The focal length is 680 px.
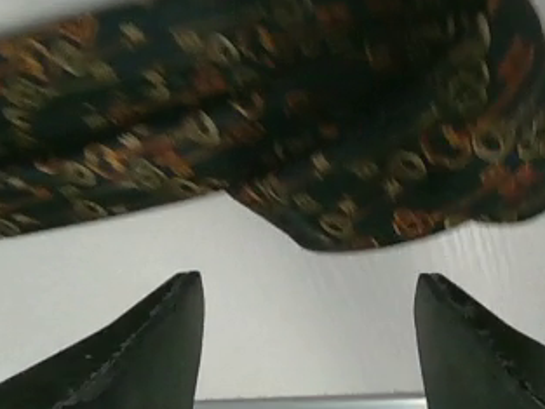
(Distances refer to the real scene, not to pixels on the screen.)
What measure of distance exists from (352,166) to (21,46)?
0.103m

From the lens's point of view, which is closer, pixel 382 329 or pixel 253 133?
pixel 253 133

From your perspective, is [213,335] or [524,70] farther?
[213,335]

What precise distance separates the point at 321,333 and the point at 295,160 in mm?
88

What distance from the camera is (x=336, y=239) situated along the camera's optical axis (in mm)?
229

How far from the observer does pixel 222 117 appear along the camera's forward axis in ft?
0.682

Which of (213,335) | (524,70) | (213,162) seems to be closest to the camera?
(524,70)

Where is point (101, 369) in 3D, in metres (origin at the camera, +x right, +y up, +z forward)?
(-0.020, -0.020, 0.083)

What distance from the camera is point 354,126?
0.198 meters

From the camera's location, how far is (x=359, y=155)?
0.658ft

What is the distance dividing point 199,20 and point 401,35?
2.16 inches

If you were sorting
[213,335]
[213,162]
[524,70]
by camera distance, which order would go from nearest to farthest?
1. [524,70]
2. [213,162]
3. [213,335]

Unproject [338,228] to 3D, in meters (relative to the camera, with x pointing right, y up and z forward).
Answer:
(0.021, -0.008, 0.225)

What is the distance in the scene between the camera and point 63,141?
227mm

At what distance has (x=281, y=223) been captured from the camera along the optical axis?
23.0cm

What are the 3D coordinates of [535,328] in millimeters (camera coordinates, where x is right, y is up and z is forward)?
(95, -44, 246)

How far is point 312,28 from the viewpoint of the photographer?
0.186 metres

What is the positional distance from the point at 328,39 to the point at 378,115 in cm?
2.5

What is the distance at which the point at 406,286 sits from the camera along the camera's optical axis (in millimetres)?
244

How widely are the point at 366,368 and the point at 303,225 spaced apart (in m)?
0.082

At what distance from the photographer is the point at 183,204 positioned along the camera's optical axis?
0.240 metres

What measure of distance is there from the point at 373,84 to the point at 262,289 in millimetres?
99

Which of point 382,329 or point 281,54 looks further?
point 382,329
